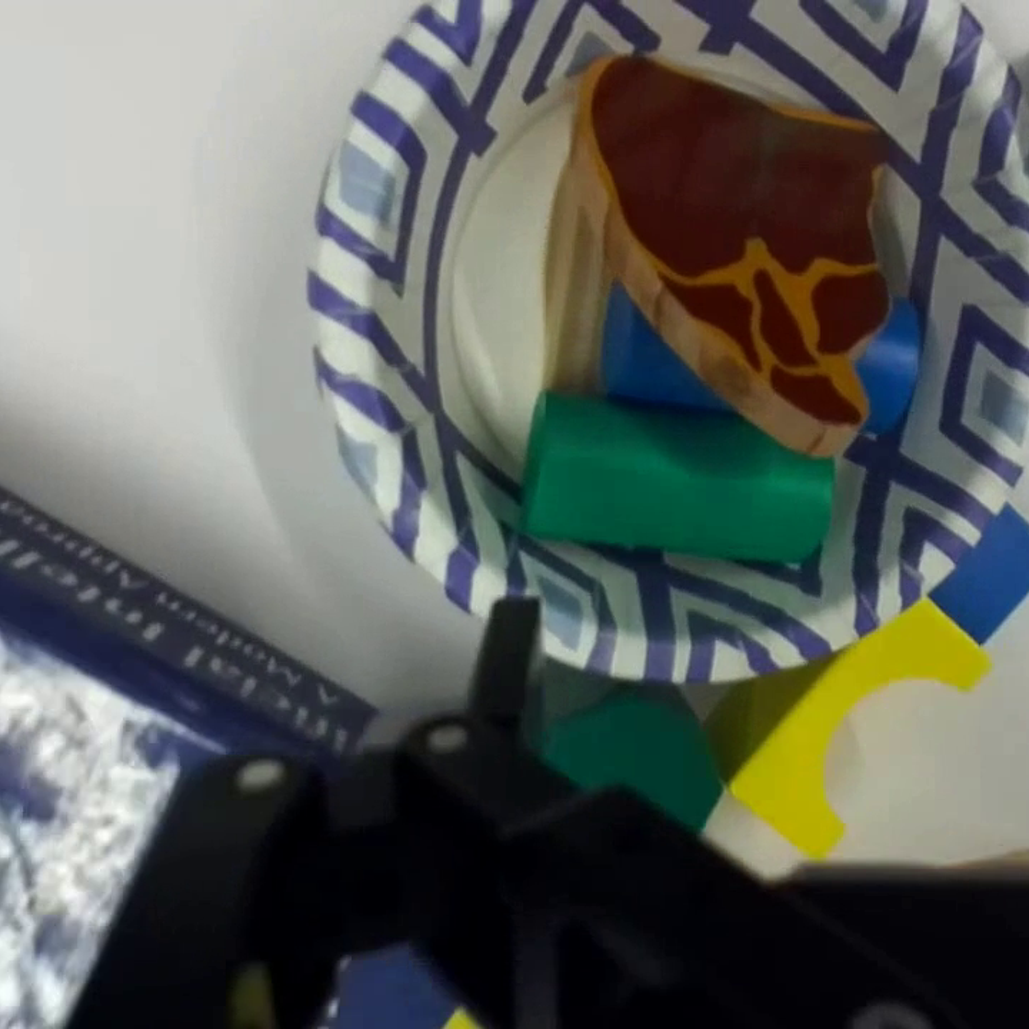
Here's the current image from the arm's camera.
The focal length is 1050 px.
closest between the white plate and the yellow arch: the white plate
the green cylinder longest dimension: 0.06 meters
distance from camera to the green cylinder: 0.22 meters
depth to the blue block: 0.21 meters
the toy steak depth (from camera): 0.21 meters
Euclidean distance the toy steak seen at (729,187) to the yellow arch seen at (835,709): 0.11 meters
